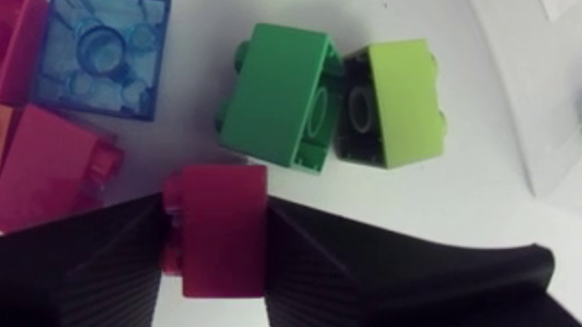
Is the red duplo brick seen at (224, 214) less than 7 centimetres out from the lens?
no
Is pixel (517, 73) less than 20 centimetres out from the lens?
yes
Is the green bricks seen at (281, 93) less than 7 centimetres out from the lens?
no
